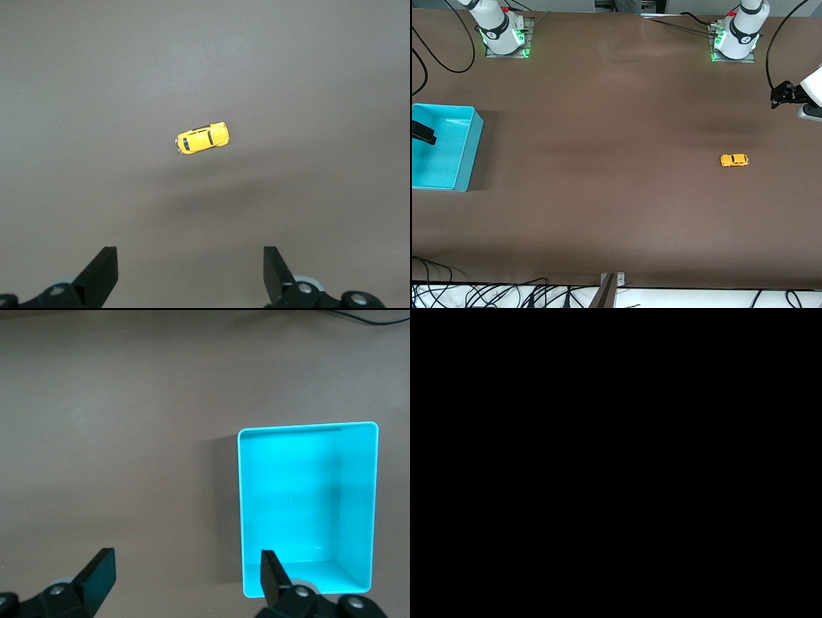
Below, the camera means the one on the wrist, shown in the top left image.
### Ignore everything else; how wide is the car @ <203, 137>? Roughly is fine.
About 4cm

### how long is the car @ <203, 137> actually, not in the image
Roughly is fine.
About 11cm

